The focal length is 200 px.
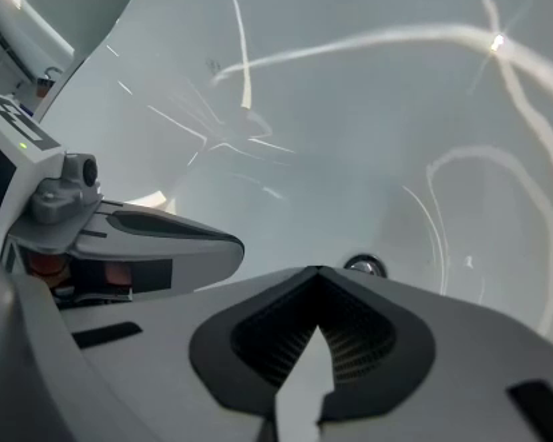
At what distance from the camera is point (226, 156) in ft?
1.32

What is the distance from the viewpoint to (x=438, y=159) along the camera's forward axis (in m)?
0.16

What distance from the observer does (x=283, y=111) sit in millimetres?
277

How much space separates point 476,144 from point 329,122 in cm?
17.9

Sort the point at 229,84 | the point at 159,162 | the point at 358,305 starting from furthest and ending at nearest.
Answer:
the point at 159,162, the point at 229,84, the point at 358,305

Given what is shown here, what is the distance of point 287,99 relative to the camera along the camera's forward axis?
26.1cm

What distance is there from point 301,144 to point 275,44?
150 millimetres

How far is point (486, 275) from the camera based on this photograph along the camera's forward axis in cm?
14.5

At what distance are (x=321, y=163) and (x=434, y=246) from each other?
18.6cm

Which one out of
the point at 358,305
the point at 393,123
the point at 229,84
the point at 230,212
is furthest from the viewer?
the point at 230,212

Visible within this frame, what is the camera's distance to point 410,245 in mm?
214

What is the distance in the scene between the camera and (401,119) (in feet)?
0.55

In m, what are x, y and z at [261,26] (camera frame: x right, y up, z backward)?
(-0.033, 0.248, -0.189)

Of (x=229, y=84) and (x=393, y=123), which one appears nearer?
(x=393, y=123)

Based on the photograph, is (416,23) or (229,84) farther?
(229,84)

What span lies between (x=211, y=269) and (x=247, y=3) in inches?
11.59

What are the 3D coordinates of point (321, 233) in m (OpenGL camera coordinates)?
(0.067, -0.019, -0.305)

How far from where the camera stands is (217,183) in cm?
44.4

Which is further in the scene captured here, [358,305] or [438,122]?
[438,122]

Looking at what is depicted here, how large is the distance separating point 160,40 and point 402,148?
48.1cm

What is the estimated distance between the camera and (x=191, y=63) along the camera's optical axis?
1.010 feet

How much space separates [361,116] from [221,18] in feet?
0.82

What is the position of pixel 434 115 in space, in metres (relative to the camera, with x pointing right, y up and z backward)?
(0.153, 0.098, -0.140)
